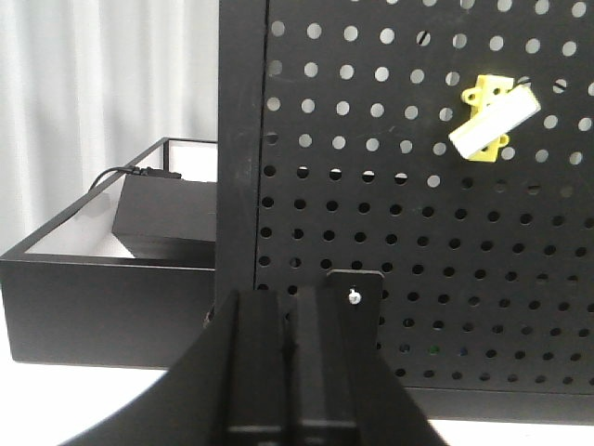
The spot at pixel column 303, row 360 and the spot at pixel column 180, row 265 differ in depth, and the closer of them is the spot at pixel column 303, row 360.
The scene depth at the spot at pixel column 362, row 98 is 210 millimeters.
Of the spot at pixel column 122, row 175 and the spot at pixel column 54, row 274, the one nearer the lens is the spot at pixel column 54, row 274.
The estimated distance from the spot at pixel column 303, row 360 to the spot at pixel column 122, row 175 is 415 millimeters.
